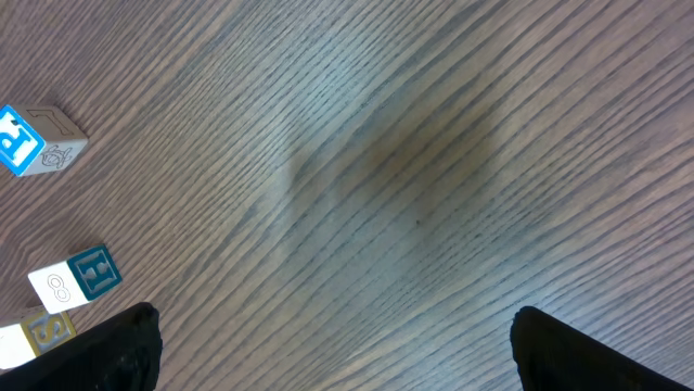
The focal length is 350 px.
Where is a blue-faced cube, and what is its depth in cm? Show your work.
Position in the image: (41, 139)
Endpoints: (43, 106), (43, 172)
Size in pixels = 172 - 106 = 66 px
Real size: about 4.1 cm
Distance = focal length * real size / size in pixels = 350 * 4.1 / 66 = 21.7 cm
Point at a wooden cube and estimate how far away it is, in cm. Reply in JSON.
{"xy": [35, 330], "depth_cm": 23.9}
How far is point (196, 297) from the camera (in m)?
0.244
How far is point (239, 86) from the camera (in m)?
0.210
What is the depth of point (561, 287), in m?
0.212
